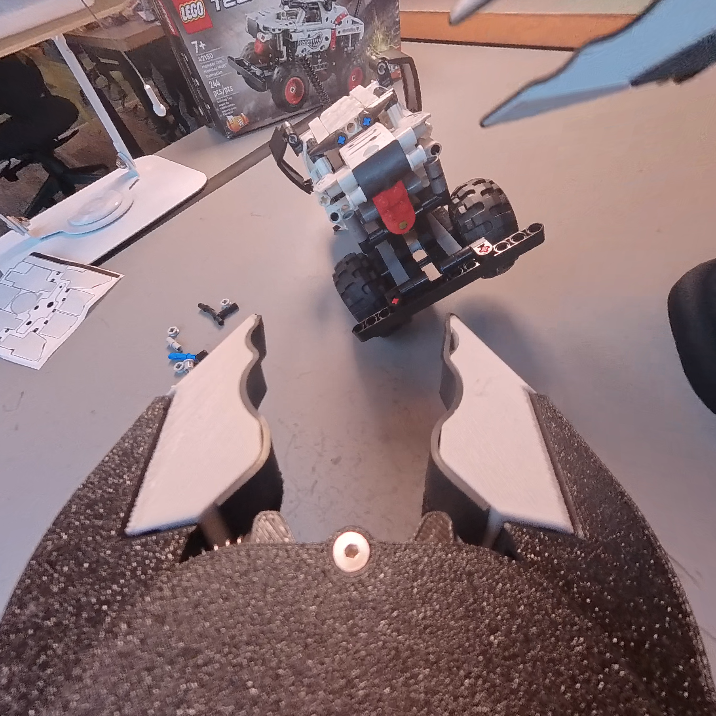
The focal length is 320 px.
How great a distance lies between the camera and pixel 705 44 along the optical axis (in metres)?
0.117

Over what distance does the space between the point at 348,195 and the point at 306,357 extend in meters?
0.109

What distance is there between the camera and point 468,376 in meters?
0.098

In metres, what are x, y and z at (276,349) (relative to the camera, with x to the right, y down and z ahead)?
(-0.058, -0.007, 0.229)

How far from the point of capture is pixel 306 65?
0.394 meters

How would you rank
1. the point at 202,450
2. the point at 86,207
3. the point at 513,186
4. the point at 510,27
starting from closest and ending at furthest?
1. the point at 202,450
2. the point at 513,186
3. the point at 86,207
4. the point at 510,27

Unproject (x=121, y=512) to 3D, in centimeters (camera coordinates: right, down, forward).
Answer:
(-4.5, 3.0, 6.2)

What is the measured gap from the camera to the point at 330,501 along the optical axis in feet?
0.558

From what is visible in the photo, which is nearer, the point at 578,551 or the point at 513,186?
the point at 578,551

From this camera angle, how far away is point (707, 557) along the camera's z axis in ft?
0.439

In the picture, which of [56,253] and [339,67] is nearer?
[56,253]

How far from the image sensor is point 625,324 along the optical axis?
195mm

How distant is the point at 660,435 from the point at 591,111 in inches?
13.78

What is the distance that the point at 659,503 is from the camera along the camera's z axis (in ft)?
0.479

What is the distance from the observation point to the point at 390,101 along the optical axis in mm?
160

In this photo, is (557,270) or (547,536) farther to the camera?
(557,270)

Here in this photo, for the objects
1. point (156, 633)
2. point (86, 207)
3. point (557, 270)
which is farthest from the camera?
point (86, 207)

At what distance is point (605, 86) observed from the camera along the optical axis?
0.137m

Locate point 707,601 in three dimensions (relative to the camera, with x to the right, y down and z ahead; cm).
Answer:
(13.8, 9.6, 12.7)

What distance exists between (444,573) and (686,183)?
0.361 meters

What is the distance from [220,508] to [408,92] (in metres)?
0.273

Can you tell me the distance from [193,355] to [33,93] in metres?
2.236
